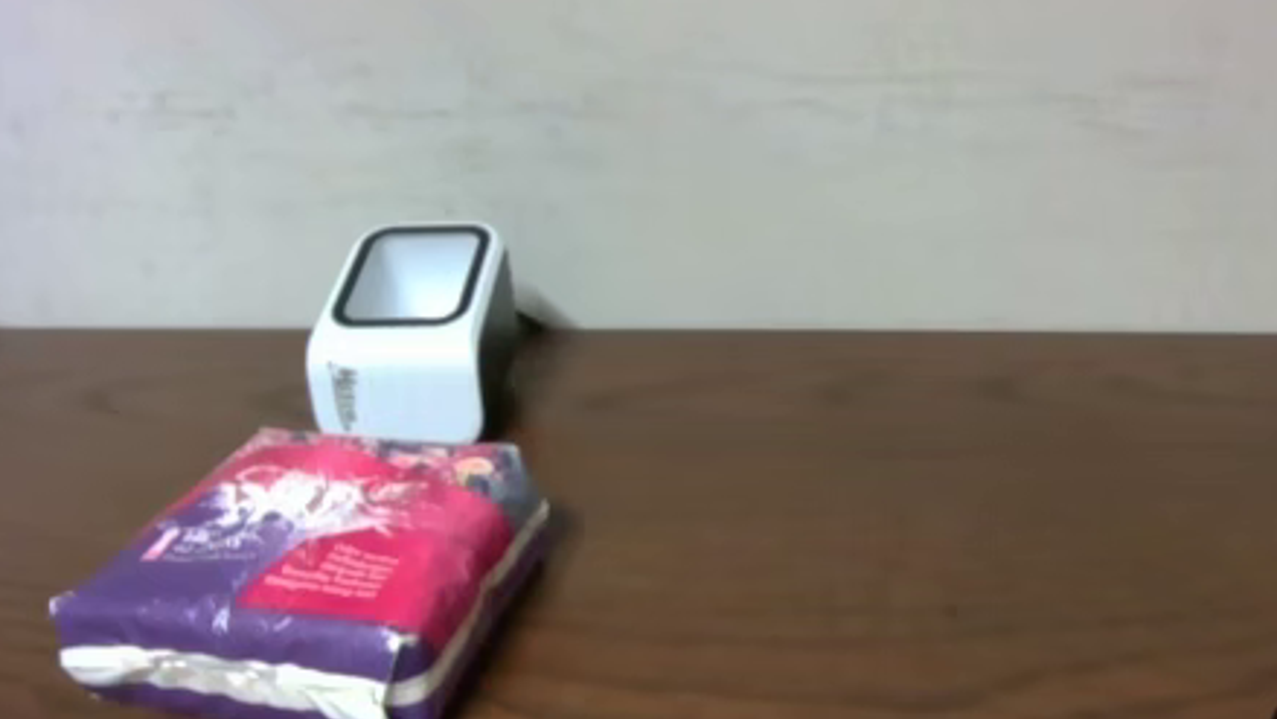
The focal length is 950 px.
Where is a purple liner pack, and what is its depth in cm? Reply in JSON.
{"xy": [295, 604], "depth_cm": 29.7}
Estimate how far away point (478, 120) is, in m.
0.558
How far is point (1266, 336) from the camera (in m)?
0.587
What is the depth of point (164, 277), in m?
0.628
